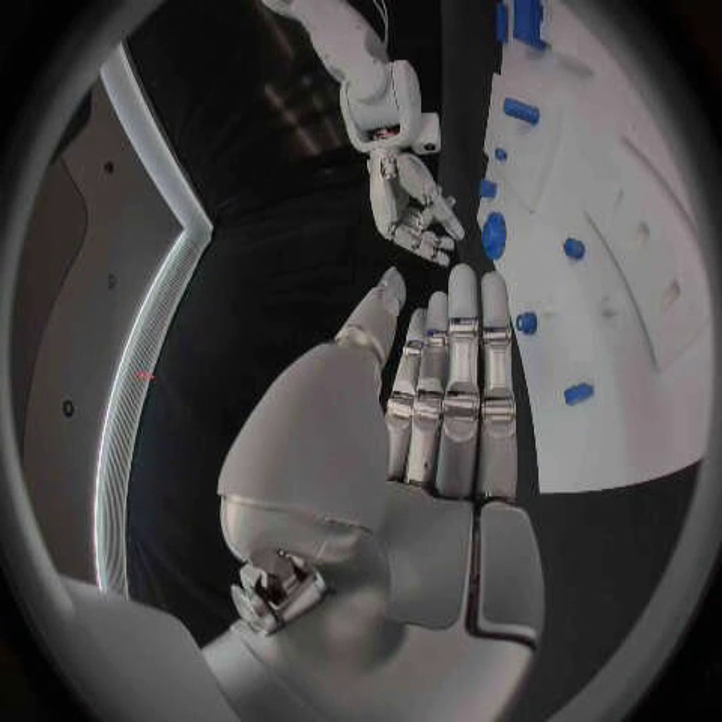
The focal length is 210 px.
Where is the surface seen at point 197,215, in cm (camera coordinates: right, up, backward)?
(-124.3, 87.0, -105.5)

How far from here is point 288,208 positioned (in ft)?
3.710

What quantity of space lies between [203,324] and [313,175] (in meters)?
0.964

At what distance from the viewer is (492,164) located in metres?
0.228

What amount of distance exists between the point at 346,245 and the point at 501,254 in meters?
0.814

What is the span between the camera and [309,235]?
1003 mm

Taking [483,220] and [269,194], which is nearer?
[483,220]

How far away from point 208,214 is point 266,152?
65.5 centimetres

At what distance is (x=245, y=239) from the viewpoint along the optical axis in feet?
3.584

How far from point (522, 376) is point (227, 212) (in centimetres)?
179.9

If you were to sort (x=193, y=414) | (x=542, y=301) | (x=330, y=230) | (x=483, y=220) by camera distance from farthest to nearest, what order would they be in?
1. (x=330, y=230)
2. (x=193, y=414)
3. (x=483, y=220)
4. (x=542, y=301)

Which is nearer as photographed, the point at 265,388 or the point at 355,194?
the point at 265,388

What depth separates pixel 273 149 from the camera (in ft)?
2.946

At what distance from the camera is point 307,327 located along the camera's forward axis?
0.813 meters

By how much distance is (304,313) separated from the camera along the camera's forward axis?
32.92 inches

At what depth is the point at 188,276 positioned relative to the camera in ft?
3.436

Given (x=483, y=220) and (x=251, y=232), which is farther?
(x=251, y=232)

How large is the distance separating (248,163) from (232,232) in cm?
41.0

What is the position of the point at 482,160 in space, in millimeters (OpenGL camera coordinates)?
(203, 283, -256)

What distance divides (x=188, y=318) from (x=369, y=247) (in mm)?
1107

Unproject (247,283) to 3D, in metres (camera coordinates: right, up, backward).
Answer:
(-0.630, 0.337, -0.954)

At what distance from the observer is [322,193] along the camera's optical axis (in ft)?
3.722

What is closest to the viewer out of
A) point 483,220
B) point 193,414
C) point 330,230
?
point 483,220
